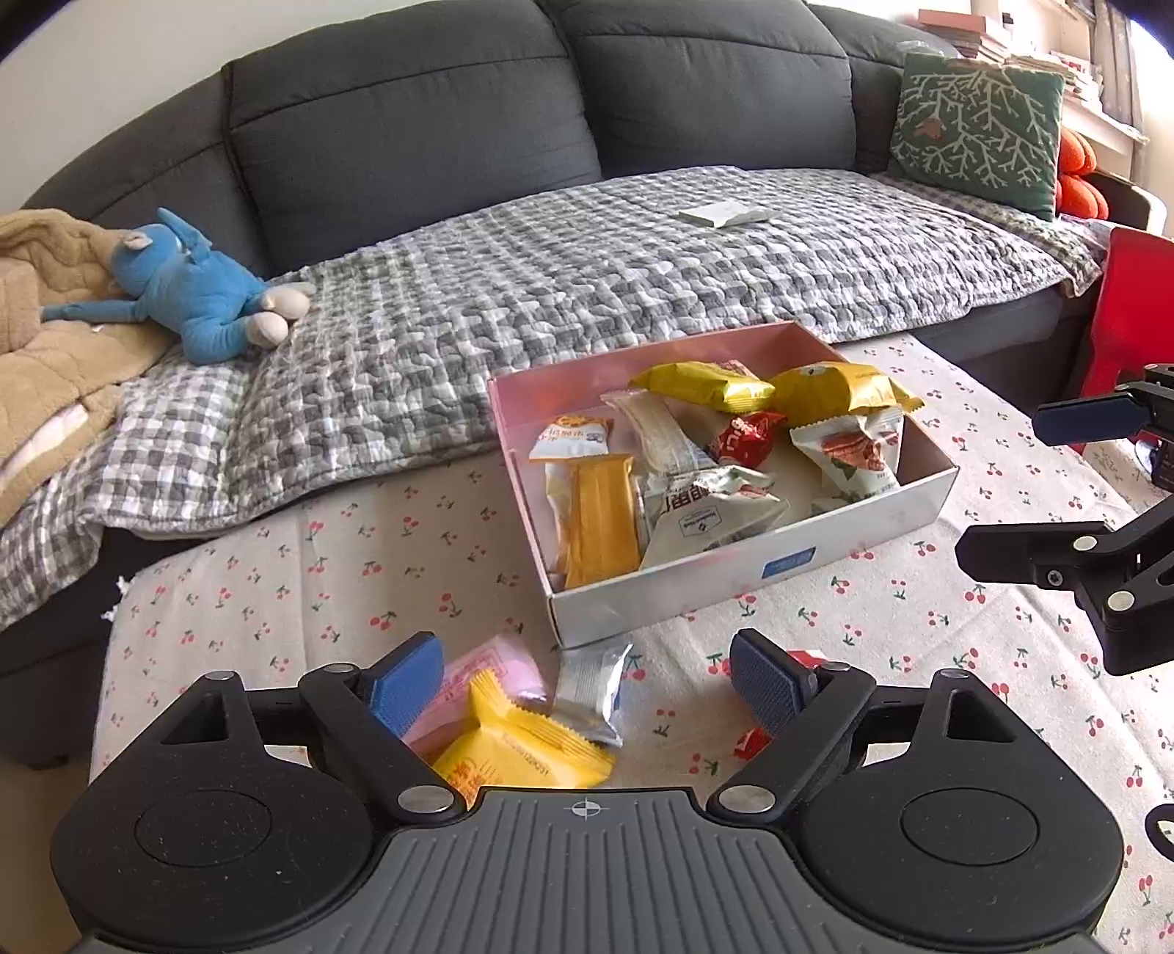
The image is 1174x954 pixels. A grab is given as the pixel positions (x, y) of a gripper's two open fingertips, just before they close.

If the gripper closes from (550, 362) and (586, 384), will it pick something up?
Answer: Yes

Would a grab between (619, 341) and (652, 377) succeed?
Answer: Yes

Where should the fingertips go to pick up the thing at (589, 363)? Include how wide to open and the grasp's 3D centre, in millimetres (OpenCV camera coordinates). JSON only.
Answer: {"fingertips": [[621, 338], [621, 385]], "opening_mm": 51, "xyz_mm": [24, -108, 394]}

